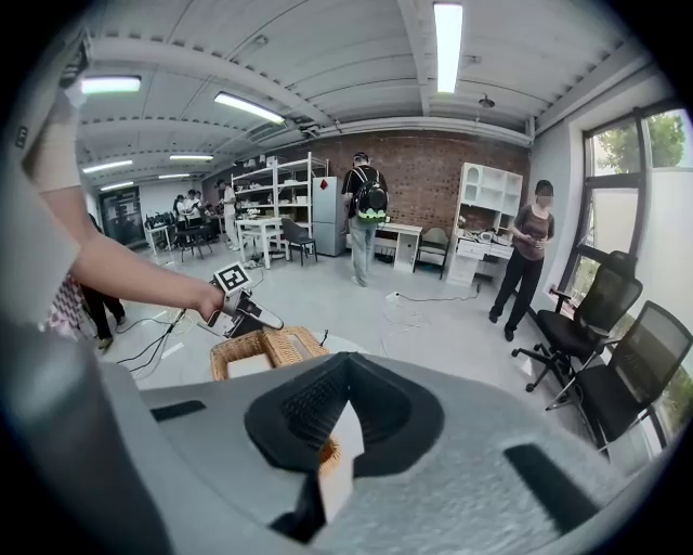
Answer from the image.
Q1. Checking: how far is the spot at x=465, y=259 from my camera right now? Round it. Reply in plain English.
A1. The spot at x=465, y=259 lies at roughly 2.1 m from the camera.

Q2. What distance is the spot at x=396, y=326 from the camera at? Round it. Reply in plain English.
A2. The camera depth at the spot at x=396, y=326 is 1.5 m.

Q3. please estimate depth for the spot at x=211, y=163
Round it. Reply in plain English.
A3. The camera is separated from the spot at x=211, y=163 by 4.3 m.

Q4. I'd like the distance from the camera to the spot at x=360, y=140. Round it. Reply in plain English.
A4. Seen from the camera, the spot at x=360, y=140 lies at a depth of 2.7 m.

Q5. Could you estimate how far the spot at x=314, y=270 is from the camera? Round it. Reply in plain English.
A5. The camera depth at the spot at x=314, y=270 is 2.6 m.

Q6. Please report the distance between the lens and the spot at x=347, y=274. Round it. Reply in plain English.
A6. The distance between the lens and the spot at x=347, y=274 is 2.5 m.

